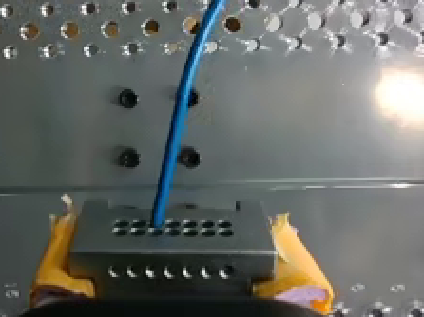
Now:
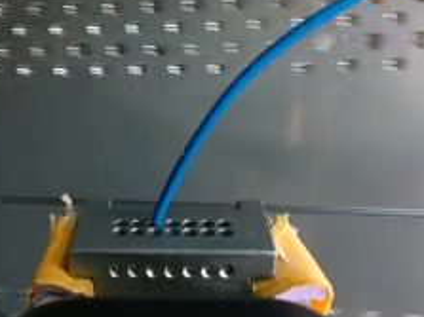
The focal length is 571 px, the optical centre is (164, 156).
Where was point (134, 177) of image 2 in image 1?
out of view
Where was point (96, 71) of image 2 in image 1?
out of view
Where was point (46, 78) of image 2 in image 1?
out of view
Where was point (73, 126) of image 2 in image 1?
out of view
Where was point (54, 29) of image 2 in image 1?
out of view
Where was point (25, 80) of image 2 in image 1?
out of view
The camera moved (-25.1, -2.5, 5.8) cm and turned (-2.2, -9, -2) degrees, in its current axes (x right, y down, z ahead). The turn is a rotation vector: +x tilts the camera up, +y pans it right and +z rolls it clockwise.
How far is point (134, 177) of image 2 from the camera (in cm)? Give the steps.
Same point in image 1: out of view, so can't triangulate
Depth by eye ≈ 29.6 cm
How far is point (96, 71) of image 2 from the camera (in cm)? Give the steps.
Same point in image 1: out of view, so can't triangulate
Depth by eye ≈ 28.9 cm
